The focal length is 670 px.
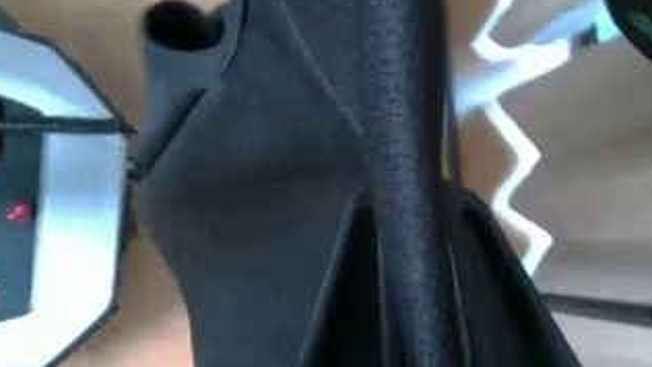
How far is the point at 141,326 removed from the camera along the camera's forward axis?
1.060 m

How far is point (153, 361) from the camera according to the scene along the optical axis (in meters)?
1.061

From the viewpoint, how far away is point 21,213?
0.870 metres

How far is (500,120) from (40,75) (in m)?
0.762

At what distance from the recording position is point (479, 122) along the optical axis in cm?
121.4

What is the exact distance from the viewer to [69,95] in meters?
0.878

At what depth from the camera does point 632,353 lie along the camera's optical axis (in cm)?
101.1

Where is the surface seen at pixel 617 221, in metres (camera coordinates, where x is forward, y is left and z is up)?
(0.991, -0.451, -0.058)

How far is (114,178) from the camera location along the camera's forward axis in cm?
86.9

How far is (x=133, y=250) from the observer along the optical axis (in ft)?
3.504

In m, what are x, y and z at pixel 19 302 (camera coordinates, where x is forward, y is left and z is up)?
(0.865, 0.392, -0.153)

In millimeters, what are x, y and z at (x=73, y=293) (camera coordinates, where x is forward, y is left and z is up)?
(847, 316, -140)

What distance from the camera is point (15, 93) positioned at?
2.856 ft
